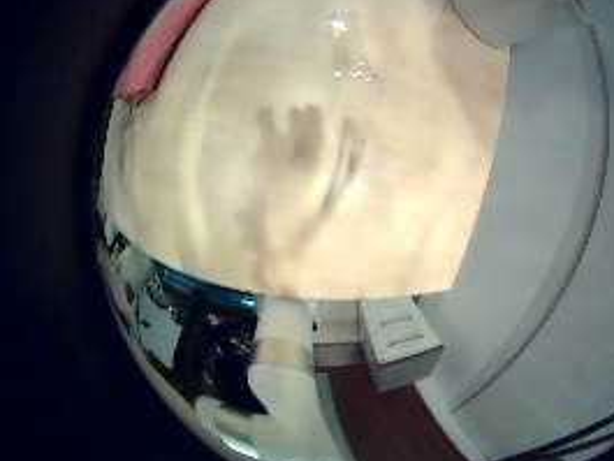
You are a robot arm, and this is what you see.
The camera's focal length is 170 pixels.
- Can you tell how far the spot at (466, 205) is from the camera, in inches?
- approximately 8.3 in
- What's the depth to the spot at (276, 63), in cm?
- approximately 18.2 cm
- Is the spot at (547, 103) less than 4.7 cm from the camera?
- no
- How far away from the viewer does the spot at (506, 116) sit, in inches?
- approximately 11.2 in
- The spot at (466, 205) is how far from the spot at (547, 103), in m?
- approximately 0.668 m
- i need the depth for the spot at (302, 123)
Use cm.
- approximately 20.7 cm
